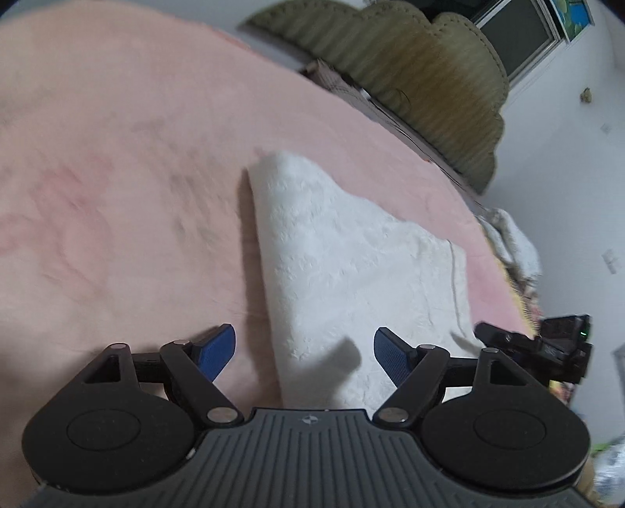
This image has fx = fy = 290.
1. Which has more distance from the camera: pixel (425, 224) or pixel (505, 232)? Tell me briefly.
Pixel (505, 232) is deeper.
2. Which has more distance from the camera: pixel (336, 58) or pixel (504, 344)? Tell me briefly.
Pixel (336, 58) is deeper.
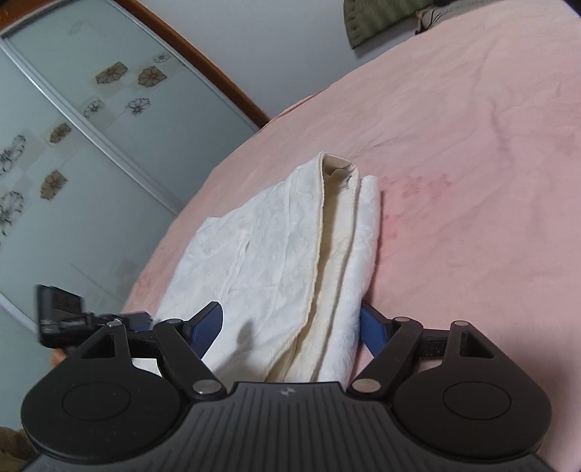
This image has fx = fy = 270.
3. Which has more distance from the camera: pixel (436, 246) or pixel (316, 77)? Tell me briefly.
Pixel (316, 77) is deeper.
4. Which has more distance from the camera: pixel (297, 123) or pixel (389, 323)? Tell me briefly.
Pixel (297, 123) is deeper.
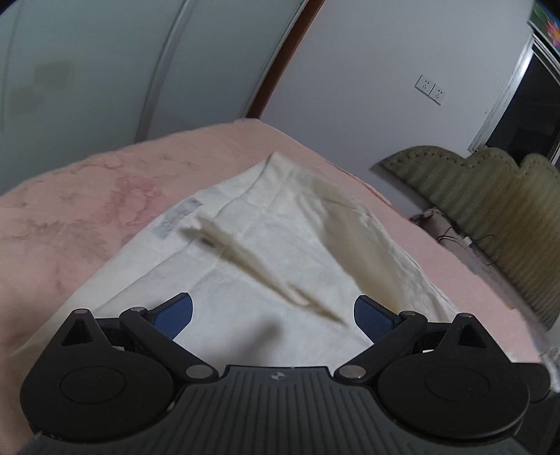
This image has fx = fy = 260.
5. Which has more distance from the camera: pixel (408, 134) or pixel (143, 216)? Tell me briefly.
Pixel (408, 134) is deeper.
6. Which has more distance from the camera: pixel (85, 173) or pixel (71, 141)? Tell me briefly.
Pixel (71, 141) is deeper.
